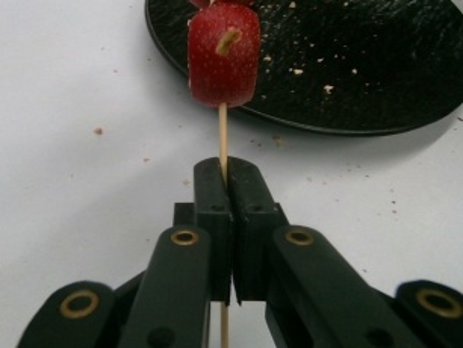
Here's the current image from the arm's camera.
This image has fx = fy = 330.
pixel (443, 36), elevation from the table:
2 centimeters
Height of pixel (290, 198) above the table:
0 centimeters
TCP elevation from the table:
4 centimeters
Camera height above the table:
14 centimeters
